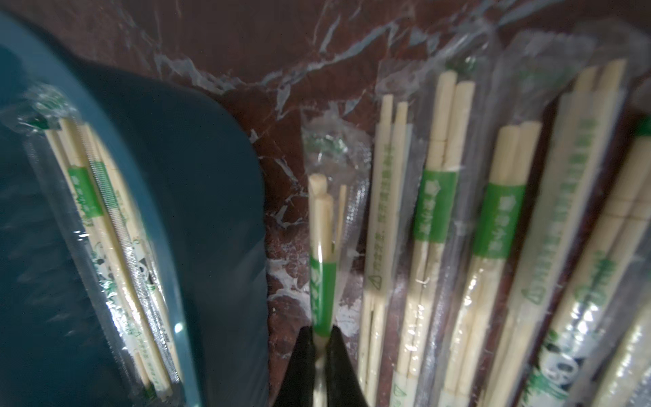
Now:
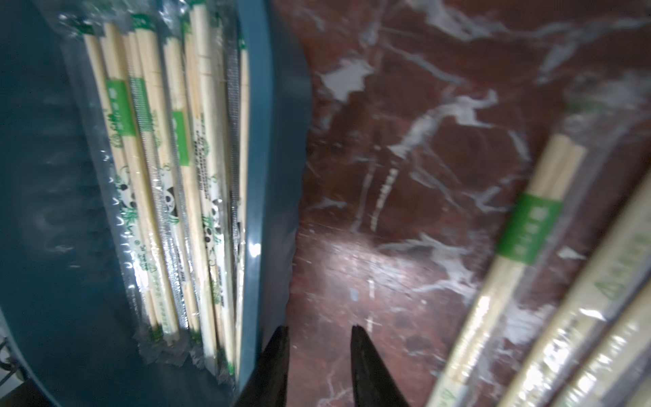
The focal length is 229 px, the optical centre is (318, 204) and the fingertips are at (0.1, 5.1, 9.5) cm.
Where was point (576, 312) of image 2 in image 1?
[370, 303]
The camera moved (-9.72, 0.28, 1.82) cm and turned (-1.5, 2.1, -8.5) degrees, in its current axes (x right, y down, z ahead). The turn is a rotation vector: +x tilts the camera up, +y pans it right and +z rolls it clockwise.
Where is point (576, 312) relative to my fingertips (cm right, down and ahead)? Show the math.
Match in image 1: (370, 303)
Lens distortion: small
With the camera's turn undone = (370, 303) rotated by (1.5, -2.1, 8.5) degrees = (346, 301)
Disparity in x = 346 - 576 = -230 px
Pixels from centre = 346 - 318 = 28 px
Depth = (focal length * move right - pixels from centre * move ahead) / disparity = (229 * (-9.72) - 28 * 1.82) / (-230) = (-2225.88 - 50.96) / (-230) = -2276.84 / (-230) = 9.9 cm
Right of the camera ≈ 11.2 cm
Down from the camera ≈ 4.4 cm
From the fingertips = (right, down, depth) - fingertips = (11.2, 4.4, 9.9) - (0.1, 5.1, 9.5) = (11.1, -0.7, 0.4) cm
If I closed now, would that point be between the fingertips? no
